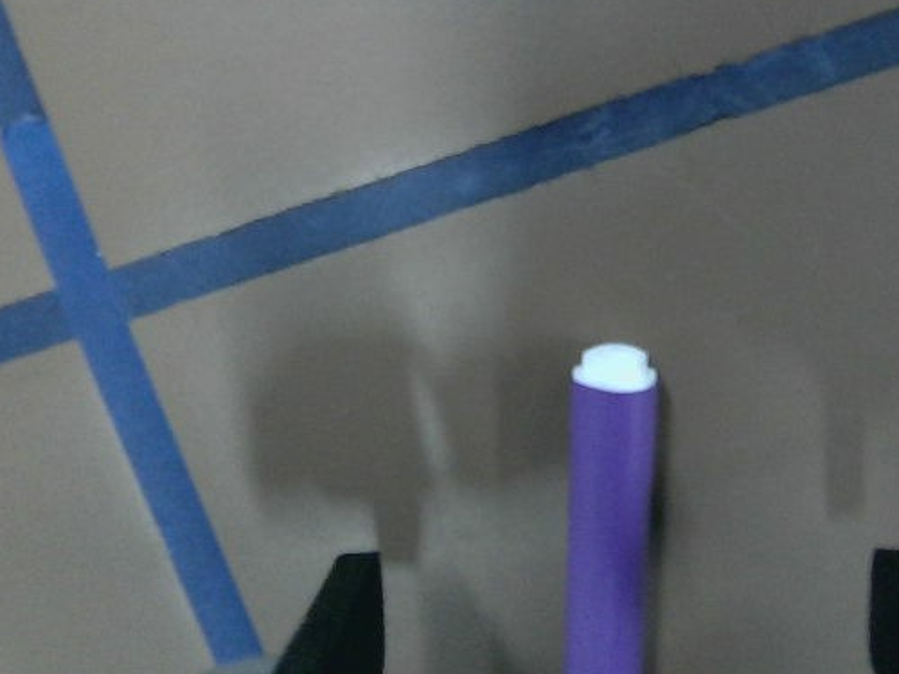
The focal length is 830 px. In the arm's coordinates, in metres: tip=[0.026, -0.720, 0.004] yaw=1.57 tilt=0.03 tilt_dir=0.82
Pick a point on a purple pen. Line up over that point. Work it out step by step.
Purple pen: at (615, 380)
Spot straight below the gripper: (629, 564)
Error right in the image ≈ -0.003 m
Error up in the image ≈ 0.039 m
Image right, in the arm's axes = (cos(yaw), sin(yaw)) = (cos(1.57), sin(1.57)) = (0.001, 1.000)
Image up, in the arm's axes = (-sin(yaw), cos(yaw)) = (-1.000, 0.001)
Move = error right * image right + error up * image up = -0.003 * (0.001, 1.000) + 0.039 * (-1.000, 0.001) = (-0.039, -0.003) m
Goal = tip + move = (0.026, -0.720) + (-0.039, -0.003) = (-0.013, -0.723) m
Distance to move = sqrt((-0.039)^2 + (-0.003)^2) = 0.039 m
Lined up to begin with (within 0.02 m)? 0.039 >= 0.02, so no
